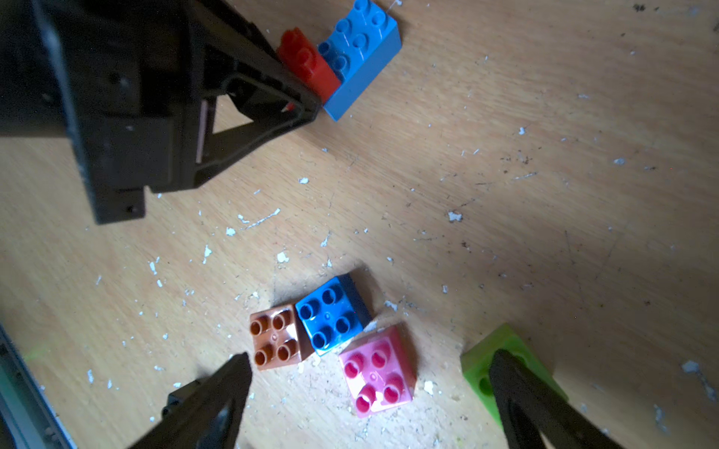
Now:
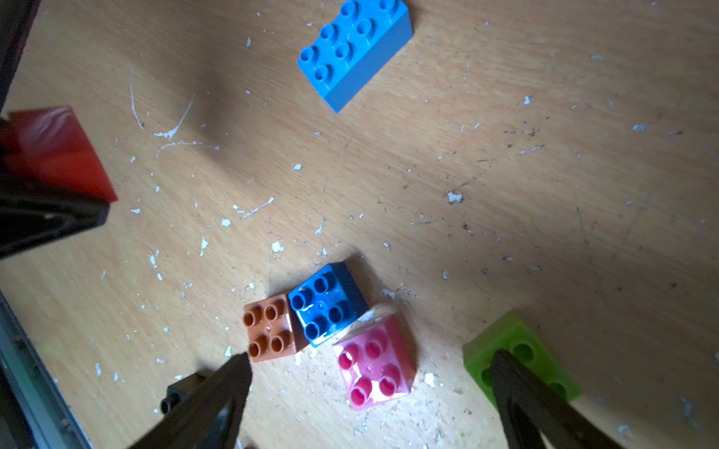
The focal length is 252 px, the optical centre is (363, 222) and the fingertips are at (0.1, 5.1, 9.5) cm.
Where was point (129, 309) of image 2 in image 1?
[126, 315]
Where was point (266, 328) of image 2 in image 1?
[272, 337]
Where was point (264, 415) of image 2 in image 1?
[266, 422]
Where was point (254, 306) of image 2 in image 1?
[261, 315]
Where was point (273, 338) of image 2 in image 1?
[279, 347]
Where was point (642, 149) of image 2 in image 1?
[621, 181]
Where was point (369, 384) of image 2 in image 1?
[373, 392]
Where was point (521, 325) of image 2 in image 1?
[514, 337]
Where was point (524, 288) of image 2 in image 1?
[516, 303]
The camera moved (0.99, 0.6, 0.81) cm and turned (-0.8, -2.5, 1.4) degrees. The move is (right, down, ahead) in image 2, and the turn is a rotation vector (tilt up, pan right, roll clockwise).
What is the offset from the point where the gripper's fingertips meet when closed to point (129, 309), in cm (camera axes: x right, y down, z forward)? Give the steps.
Same point in image 1: (126, 315)
Lens distortion: small
With the camera's turn undone = (126, 315) rotated by (0.8, 2.5, -1.4) degrees = (149, 313)
Parallax in x = 149 − 129 = 20 px
Pixels from centre = 149 − 363 = -214 px
Depth = (focal length × move right − pixels from centre × move ahead) / parallax = (252 × 0.99 − (-214) × 0.81) / 20 = (249.48 − (-173.34)) / 20 = 422.82 / 20 = 21.1 cm
Right of the camera ≈ -19.7 cm
Down from the camera ≈ 6.8 cm
From the fingertips = (right, down, depth) − fingertips = (-19.7, 6.8, 21.1) − (0.1, 5.1, 9.5) = (-19.8, 1.7, 11.6) cm
Would the fingertips close on that exact spot? no
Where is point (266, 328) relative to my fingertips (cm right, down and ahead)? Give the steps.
Same point in image 1: (272, 337)
Lens distortion: small
With the camera's turn undone = (272, 337) rotated by (0.8, 2.5, -1.4) degrees = (287, 333)
Parallax in x = 287 − 266 = 21 px
Pixels from centre = 287 − 363 = -76 px
Depth = (focal length × move right − pixels from centre × move ahead) / parallax = (252 × 0.99 − (-76) × 0.81) / 21 = (249.48 − (-61.56)) / 21 = 311.04 / 21 = 14.8 cm
Right of the camera ≈ -5.7 cm
Down from the camera ≈ 5.8 cm
From the fingertips = (right, down, depth) − fingertips = (-5.7, 5.8, 14.8) − (0.1, 5.1, 9.5) = (-5.8, 0.7, 5.3) cm
Would the fingertips close on that exact spot? no
